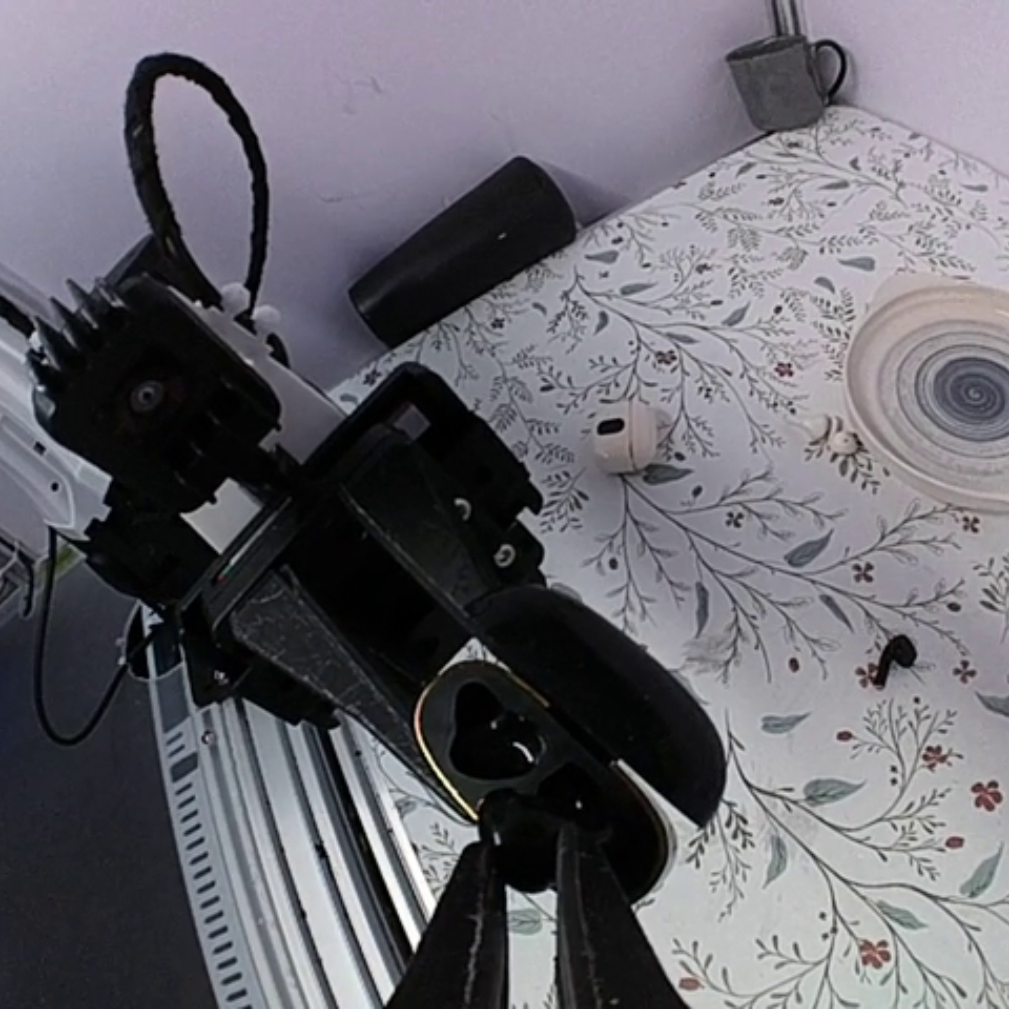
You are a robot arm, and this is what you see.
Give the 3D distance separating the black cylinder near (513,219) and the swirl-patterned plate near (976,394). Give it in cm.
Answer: about 40.6 centimetres
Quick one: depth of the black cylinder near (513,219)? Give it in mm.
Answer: about 603 millimetres
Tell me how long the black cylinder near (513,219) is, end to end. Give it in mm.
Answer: about 210 millimetres
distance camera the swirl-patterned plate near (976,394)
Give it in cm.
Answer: about 40.0 centimetres
